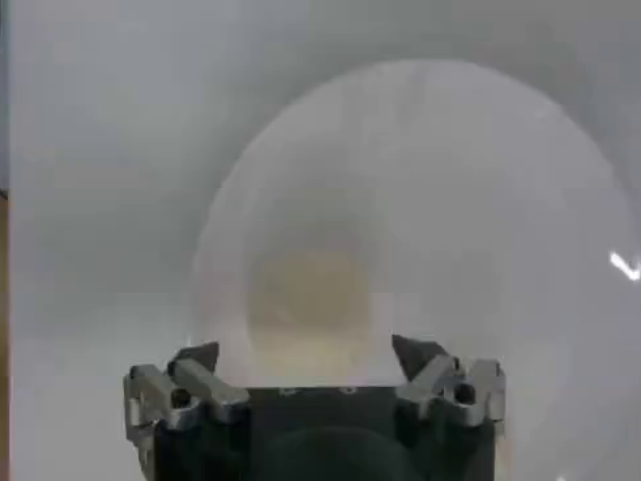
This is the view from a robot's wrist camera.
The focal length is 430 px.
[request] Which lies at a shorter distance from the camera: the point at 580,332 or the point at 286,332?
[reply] point at 286,332
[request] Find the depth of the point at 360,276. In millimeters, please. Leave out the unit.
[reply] 293
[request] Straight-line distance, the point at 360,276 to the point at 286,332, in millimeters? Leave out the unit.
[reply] 63
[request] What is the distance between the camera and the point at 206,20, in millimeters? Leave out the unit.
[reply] 269
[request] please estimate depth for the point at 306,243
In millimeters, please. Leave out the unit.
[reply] 283
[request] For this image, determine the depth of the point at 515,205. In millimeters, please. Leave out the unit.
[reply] 318
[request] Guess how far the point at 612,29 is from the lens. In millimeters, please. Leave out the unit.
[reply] 342
